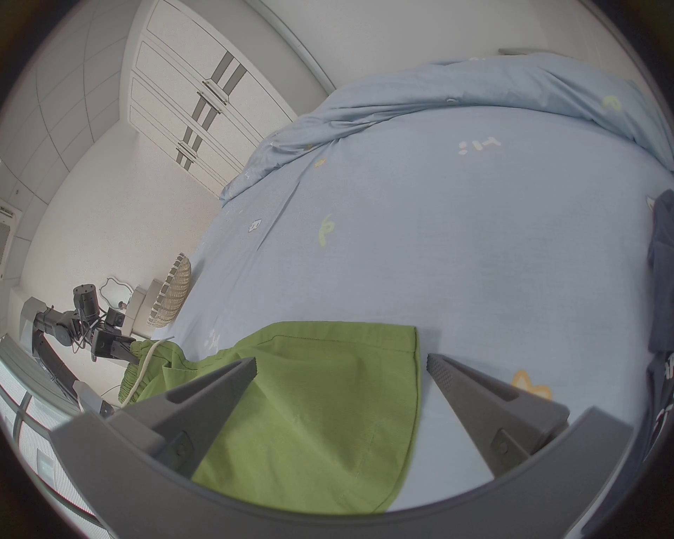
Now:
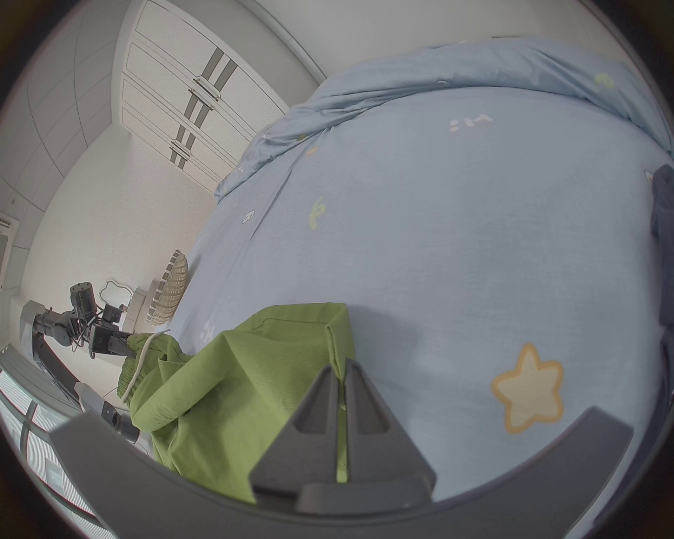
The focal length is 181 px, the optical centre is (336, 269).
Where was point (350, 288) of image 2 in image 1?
[359, 310]
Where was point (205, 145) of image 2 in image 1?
[211, 148]
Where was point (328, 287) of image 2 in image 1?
[338, 307]
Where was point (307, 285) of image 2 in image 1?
[317, 303]
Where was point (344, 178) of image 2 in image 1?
[354, 196]
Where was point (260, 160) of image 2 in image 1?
[267, 167]
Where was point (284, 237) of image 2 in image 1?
[293, 252]
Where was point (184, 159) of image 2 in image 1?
[190, 161]
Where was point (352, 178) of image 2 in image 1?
[362, 196]
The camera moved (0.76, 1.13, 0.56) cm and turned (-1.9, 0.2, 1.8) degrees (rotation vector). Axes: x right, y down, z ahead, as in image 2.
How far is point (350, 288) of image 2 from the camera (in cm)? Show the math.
Match in image 1: (359, 310)
Lens distortion: small
With the camera's turn undone = (359, 310) rotated by (1.9, -0.2, -1.8) degrees = (359, 303)
Parallax in y = 303 − 288 = 15 px
Pixels from centre = 303 − 269 = 34 px
Depth = (focal length × move down − pixels from centre × move ahead) / parallax = (181 × 1.13 − 34 × 0.56) / 15 = (204.53 − 19.04) / 15 = 185.49 / 15 = 12.4 cm
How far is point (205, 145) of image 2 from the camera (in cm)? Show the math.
Match in image 1: (211, 148)
Lens distortion: too large to triangulate
Depth ≈ 109.5 cm
